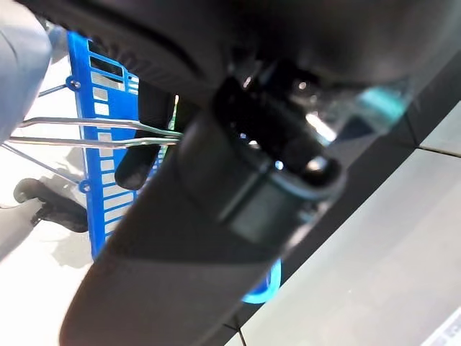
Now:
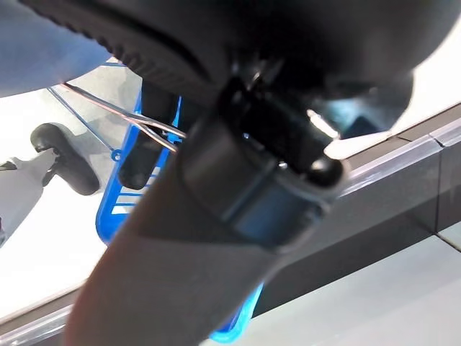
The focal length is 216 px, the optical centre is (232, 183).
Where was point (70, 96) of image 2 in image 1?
[35, 147]
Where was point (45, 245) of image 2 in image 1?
[67, 291]
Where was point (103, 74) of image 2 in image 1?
[56, 117]
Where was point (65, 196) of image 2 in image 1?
[66, 239]
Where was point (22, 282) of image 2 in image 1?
[61, 334]
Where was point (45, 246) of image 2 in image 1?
[68, 292]
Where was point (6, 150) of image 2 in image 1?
out of view
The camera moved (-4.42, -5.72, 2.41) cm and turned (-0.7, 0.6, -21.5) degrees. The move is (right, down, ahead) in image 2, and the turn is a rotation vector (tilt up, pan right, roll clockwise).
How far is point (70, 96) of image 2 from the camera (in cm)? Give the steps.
Same point in image 1: (35, 147)
Lens distortion: small
Without the rotation = (35, 147) rotated by (0.7, -0.6, 21.5) degrees = (58, 73)
Disparity in y = 73 − 96 = -23 px
Pixels from centre = 73 − 183 = -110 px
Depth = (focal length × move down − pixels from centre × move ahead) / disparity = (216 × (-5.72) − (-110) × 2.41) / (-23) = (-1235.52 − (-265.1)) / (-23) = -970.42 / (-23) = 42.2 cm
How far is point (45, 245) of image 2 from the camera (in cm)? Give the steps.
Same point in image 1: (67, 291)
Lens distortion: small
Without the rotation = (67, 291) rotated by (0.7, -0.6, 21.5) degrees = (36, 220)
Disparity in y = 220 − 245 = -25 px
Pixels from centre = 220 − 183 = 37 px
Depth = (focal length × move down − pixels from centre × move ahead) / disparity = (216 × (-5.72) − 37 × 2.41) / (-25) = (-1235.52 − 89.17) / (-25) = -1324.69 / (-25) = 53.0 cm
